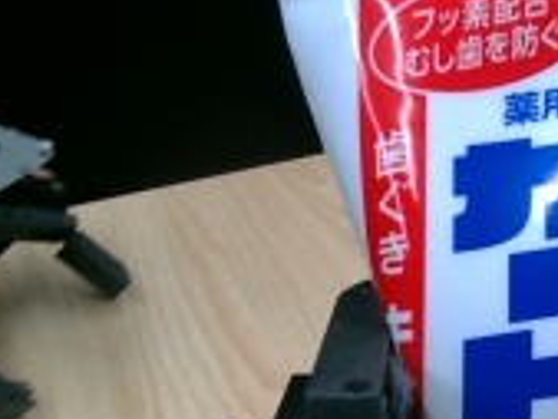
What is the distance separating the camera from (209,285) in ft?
1.477

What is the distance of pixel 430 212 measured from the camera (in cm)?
7.2

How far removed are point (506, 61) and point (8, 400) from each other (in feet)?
1.117

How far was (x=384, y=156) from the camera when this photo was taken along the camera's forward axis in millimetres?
72

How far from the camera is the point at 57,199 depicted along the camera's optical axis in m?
0.440

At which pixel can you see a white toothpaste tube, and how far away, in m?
(523, 216), 0.071 m

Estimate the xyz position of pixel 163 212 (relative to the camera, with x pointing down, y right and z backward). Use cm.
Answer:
(0.3, -7.5, -51.7)

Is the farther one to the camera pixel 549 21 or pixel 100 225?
pixel 100 225

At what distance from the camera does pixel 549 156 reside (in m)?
0.069

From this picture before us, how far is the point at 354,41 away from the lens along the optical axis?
7.1cm

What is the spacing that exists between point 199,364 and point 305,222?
5.50 inches

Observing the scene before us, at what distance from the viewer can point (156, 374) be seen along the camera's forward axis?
39.4 centimetres

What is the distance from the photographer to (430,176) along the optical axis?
2.80 inches

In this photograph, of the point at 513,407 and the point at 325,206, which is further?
the point at 325,206

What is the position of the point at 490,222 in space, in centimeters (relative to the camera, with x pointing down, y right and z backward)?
(0.1, 2.2, -7.2)

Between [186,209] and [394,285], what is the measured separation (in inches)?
17.72

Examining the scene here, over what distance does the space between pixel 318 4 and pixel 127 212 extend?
0.460 m
